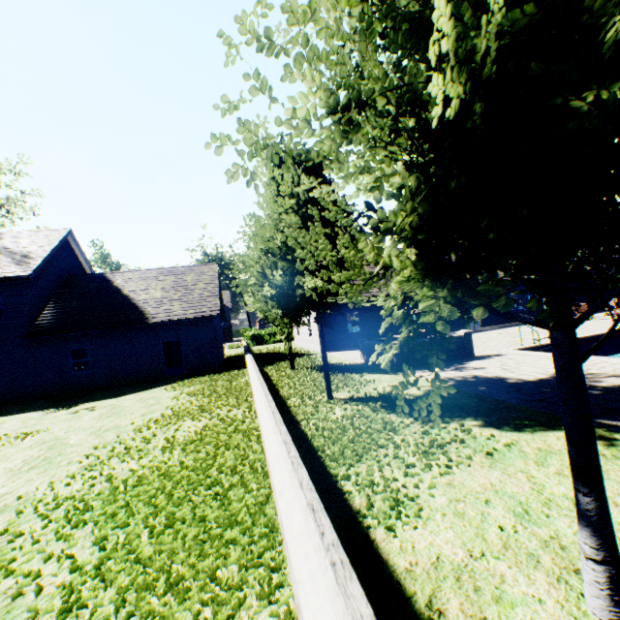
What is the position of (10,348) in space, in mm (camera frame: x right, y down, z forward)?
(-16790, 2143, 17359)

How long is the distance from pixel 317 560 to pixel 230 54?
3371 mm

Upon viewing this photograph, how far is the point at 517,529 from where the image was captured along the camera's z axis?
10.3 ft

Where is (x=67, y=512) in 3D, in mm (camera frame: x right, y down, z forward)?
(-3492, 2921, 4461)

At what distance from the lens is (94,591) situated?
9.96 ft

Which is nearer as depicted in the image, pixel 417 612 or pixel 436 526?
pixel 417 612

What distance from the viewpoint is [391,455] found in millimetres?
5055

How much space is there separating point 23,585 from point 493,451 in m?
6.02

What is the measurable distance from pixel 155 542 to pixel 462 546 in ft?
11.2

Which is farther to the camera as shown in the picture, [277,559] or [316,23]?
[277,559]

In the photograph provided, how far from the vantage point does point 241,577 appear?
294 centimetres

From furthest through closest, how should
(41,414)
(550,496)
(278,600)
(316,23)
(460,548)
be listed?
(41,414) > (550,496) > (460,548) > (278,600) > (316,23)

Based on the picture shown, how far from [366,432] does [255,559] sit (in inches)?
130

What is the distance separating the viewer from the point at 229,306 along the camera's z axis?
64875 millimetres

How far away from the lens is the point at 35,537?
410cm

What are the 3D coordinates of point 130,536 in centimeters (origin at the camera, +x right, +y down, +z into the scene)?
(-222, 280, 384)

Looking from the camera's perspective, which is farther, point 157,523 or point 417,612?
point 157,523

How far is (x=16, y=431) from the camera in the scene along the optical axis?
33.2ft

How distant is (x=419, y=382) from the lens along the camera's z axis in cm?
964

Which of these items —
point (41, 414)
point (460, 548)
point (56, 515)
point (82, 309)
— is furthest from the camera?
point (82, 309)

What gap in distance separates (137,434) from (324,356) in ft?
17.2

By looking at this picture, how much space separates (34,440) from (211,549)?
28.7 feet

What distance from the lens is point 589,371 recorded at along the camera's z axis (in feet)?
27.4
